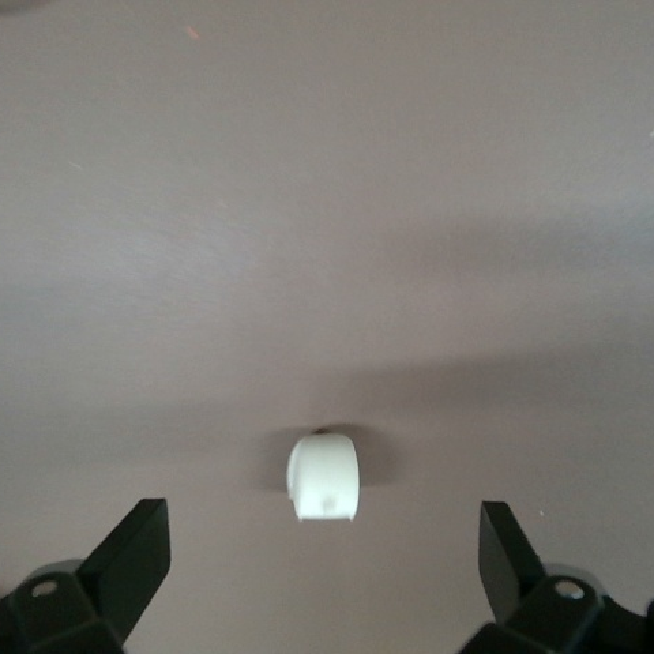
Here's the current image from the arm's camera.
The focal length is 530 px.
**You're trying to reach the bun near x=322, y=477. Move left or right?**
Left, that's it.

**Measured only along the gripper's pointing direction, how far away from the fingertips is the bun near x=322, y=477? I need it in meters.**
0.142 m along the approach axis.

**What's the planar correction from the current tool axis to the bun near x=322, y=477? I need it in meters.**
It's 0.010 m left and 0.035 m down.

